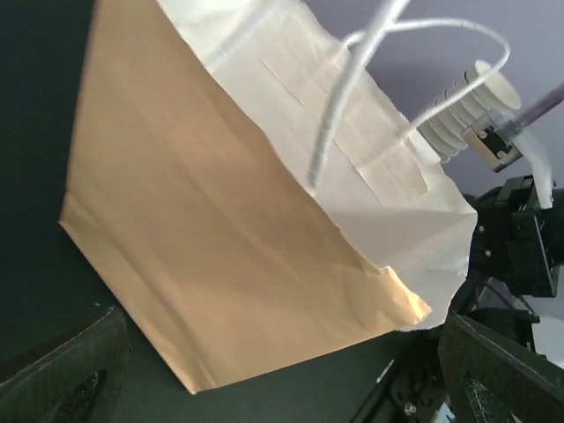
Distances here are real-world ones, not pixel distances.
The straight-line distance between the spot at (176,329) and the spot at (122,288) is 7.7cm.
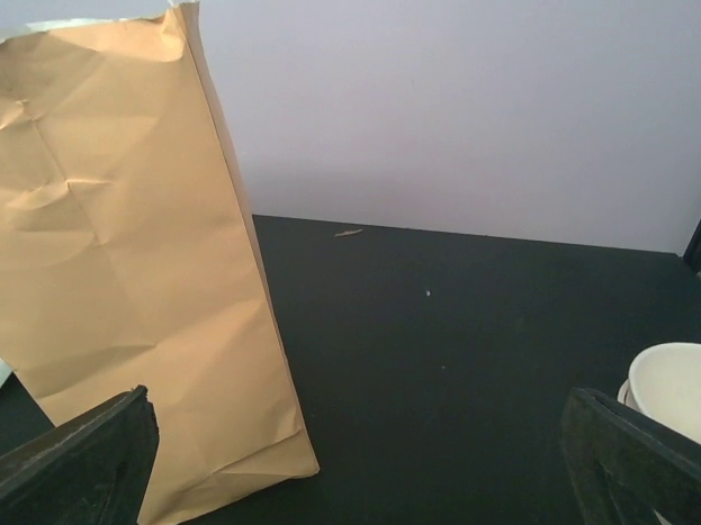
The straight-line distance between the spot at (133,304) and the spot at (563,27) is 52.4cm.
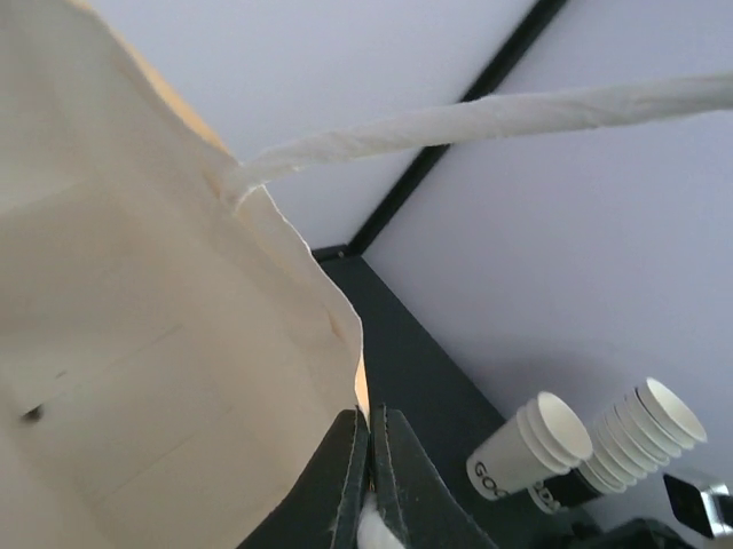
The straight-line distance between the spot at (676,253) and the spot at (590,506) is 42.6cm.
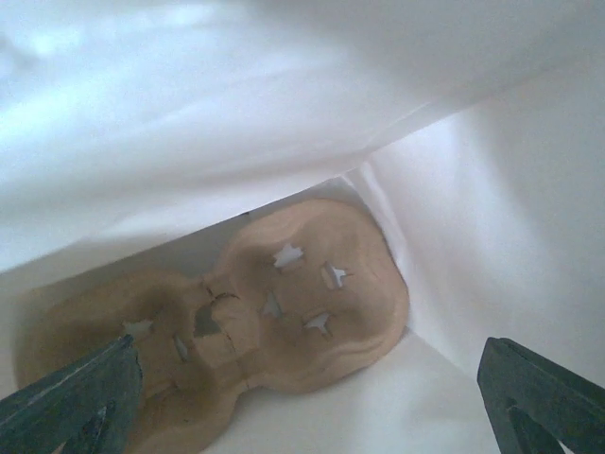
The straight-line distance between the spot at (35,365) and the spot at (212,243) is 11.9cm.
